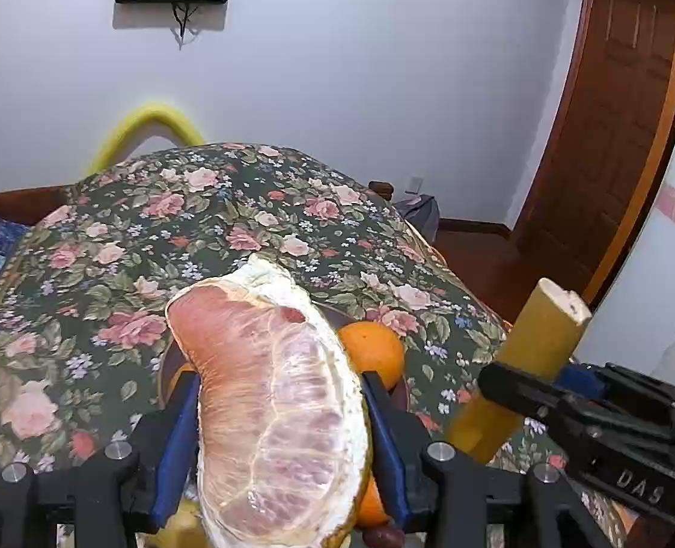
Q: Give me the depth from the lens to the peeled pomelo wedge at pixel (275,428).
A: 8.8cm
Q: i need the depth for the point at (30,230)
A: 46.2cm
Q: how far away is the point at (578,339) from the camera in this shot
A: 14.5cm
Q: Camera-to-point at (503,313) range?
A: 163.1cm
